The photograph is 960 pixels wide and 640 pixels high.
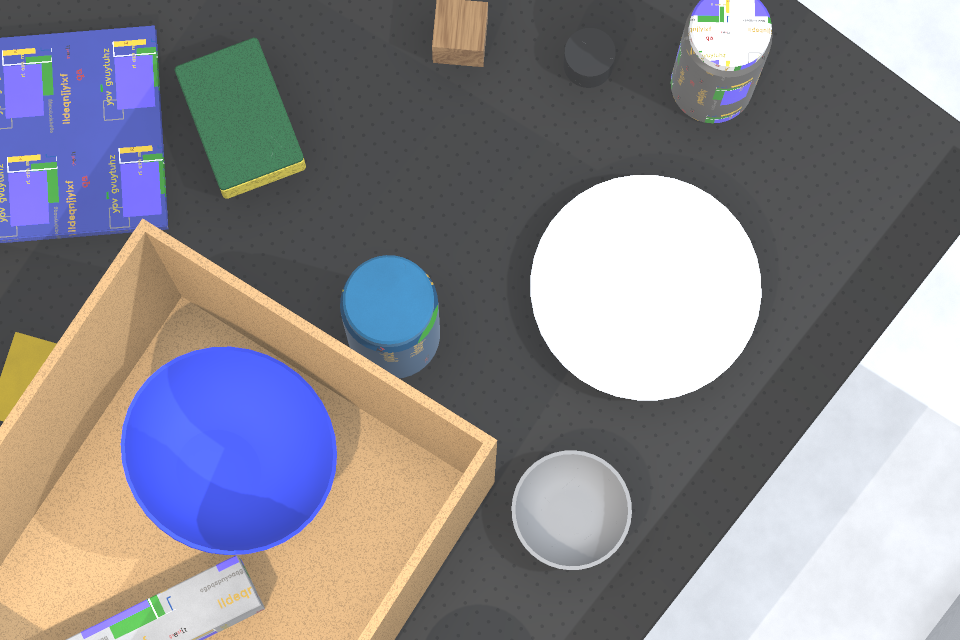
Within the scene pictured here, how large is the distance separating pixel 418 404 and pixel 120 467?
0.32 metres

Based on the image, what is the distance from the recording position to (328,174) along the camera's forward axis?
1920mm

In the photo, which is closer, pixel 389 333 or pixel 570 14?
pixel 389 333

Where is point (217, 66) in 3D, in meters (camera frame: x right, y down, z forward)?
(-0.212, -0.205, 1.903)

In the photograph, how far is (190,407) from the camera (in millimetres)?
1855

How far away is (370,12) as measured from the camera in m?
1.95

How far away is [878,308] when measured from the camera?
189.9 cm

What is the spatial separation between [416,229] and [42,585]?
41.0cm

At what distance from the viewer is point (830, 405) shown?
2685 mm

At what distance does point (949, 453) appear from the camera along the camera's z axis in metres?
2.67

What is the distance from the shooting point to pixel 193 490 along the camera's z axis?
184.1cm

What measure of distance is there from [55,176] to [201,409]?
0.751ft

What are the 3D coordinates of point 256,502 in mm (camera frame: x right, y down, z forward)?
(-176, 143, 1850)

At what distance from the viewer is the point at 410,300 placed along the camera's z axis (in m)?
1.76

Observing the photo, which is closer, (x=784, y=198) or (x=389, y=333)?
(x=389, y=333)

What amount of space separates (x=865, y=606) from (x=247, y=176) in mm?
1068
